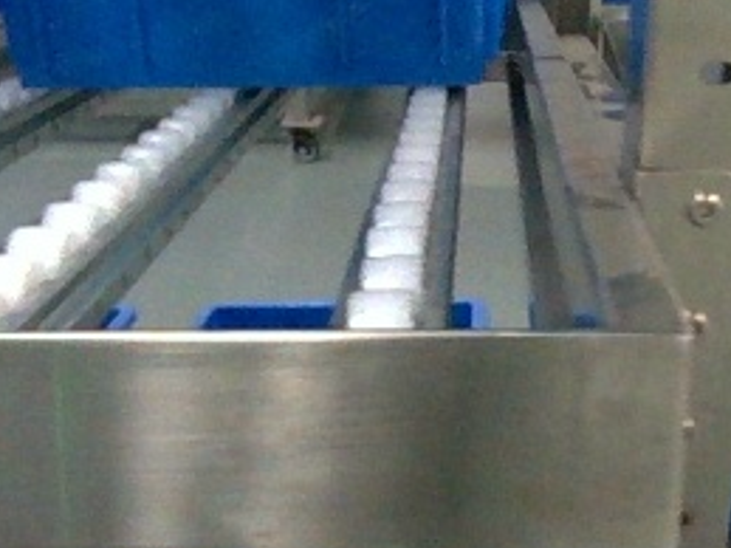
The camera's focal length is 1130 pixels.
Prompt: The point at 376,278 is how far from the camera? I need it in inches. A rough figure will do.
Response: 16 in

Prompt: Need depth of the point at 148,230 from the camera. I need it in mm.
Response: 553 mm

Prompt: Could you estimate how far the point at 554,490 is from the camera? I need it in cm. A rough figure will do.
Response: 29 cm

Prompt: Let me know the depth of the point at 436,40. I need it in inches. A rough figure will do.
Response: 29 in

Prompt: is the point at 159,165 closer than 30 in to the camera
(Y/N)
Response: Y

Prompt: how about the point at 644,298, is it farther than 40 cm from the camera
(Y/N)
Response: N

